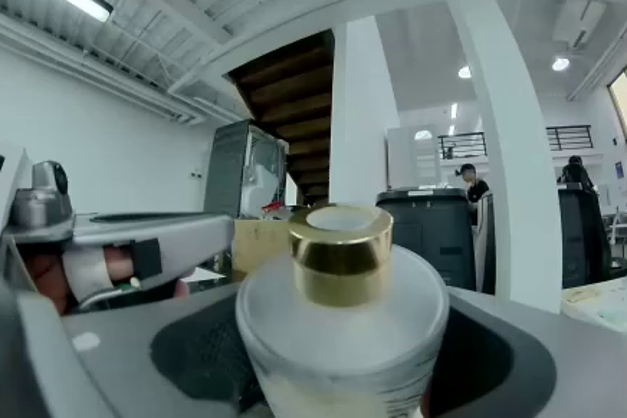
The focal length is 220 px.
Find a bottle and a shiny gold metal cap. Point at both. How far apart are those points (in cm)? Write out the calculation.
Bottle: pixel (342, 319), depth ≈ 5.5 cm
Shiny gold metal cap: pixel (340, 246), depth ≈ 5.4 cm
Difference in the image plane ≈ 2.2 cm
Depth difference = 5.5 − 5.4 = 0.1 cm
Distance = √(difference in the image plane² + depth difference²) = √(2.2² + 0.1²) = 2.2 cm
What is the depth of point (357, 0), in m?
1.277
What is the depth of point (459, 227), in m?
1.051
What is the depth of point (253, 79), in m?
2.185
